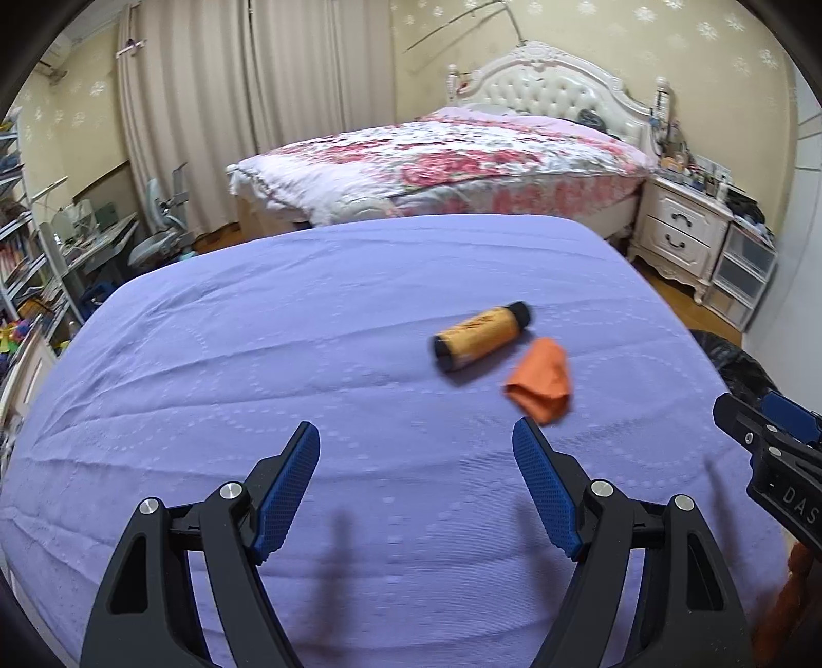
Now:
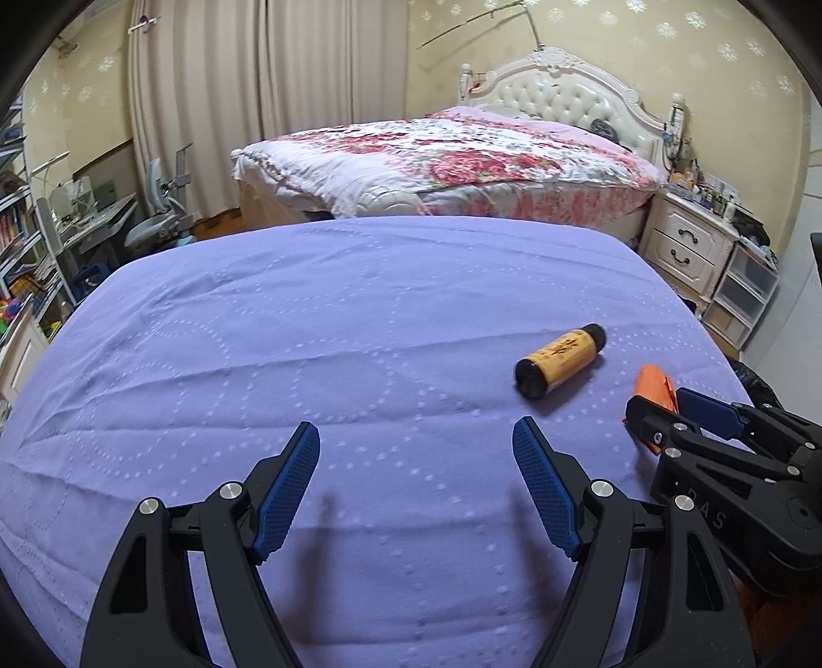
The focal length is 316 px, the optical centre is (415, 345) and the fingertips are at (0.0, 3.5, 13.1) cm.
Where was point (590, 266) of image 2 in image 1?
[538, 250]
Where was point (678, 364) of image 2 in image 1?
[622, 337]
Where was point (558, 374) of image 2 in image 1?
[466, 347]
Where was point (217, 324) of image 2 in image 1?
[200, 326]
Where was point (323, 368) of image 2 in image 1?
[280, 356]
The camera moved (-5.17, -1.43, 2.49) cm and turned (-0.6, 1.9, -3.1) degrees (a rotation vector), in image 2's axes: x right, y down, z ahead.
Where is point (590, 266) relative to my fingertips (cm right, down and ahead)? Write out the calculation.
Same point in image 1: (538, 250)
Lens distortion: too large to triangulate
Estimated depth ≈ 27.0 cm
Right of the camera ≈ 17.3 cm
Down from the camera ≈ -7.8 cm
Offset = (right, down, depth) - fingertips = (17.3, -7.8, 27.0) - (0.0, 3.5, 13.1) = (17.3, -11.3, 13.9) cm
Between the fingers? no
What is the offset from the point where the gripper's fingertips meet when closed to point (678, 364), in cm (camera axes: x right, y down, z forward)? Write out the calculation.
Same point in image 1: (622, 337)
Lens distortion: too large to triangulate
Estimated depth ≈ 17.5 cm
Right of the camera ≈ 19.8 cm
Down from the camera ≈ 1.4 cm
Offset = (right, down, depth) - fingertips = (19.8, 1.4, 17.5) - (0.0, 3.5, 13.1) = (19.8, -2.1, 4.4) cm
Between the fingers? no
